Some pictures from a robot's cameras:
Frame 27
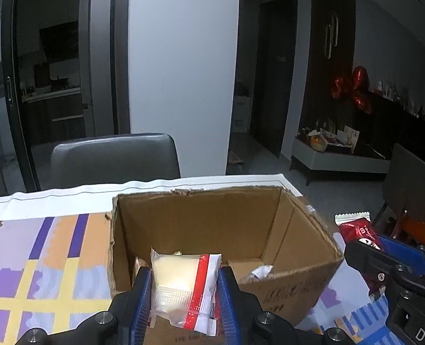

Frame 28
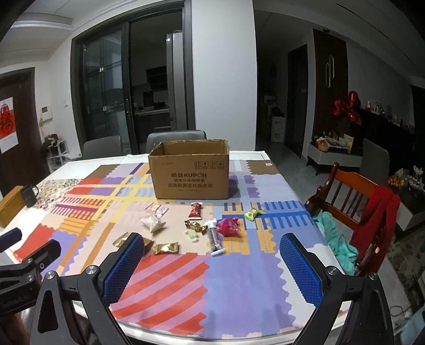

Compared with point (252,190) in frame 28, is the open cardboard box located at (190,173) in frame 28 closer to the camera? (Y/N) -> Y
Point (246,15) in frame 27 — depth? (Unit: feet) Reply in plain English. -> It's 9.6 feet away.
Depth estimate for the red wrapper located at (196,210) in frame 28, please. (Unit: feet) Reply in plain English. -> It's 1.5 feet away.
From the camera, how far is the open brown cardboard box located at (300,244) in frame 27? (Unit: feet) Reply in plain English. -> Looks like 0.9 feet.
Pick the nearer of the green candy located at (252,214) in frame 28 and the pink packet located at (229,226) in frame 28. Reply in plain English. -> Looks like the pink packet.
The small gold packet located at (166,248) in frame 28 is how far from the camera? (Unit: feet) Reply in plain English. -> Looks like 1.1 feet.
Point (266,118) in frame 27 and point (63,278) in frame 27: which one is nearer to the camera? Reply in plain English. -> Pretty sure it's point (63,278) in frame 27.
